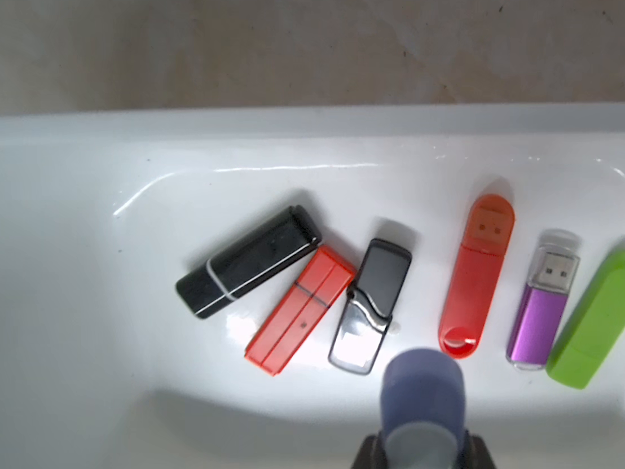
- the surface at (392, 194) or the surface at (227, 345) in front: The surface at (392, 194)
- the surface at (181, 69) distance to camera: 15.2 cm
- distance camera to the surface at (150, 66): 15.4 cm
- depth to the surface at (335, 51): 13.8 cm
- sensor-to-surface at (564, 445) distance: 15.7 cm
